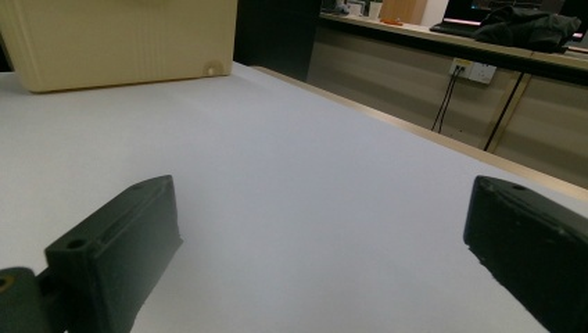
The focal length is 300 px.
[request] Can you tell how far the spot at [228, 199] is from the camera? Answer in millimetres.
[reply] roughly 267 millimetres
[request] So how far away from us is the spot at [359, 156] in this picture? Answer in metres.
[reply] roughly 0.365 metres
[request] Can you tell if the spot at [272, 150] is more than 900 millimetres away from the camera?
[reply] no
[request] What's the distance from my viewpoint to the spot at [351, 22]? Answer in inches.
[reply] roughly 66.3 inches
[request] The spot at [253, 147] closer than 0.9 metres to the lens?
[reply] yes
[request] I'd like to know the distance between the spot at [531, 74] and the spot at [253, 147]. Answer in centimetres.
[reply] roughly 139.0 centimetres
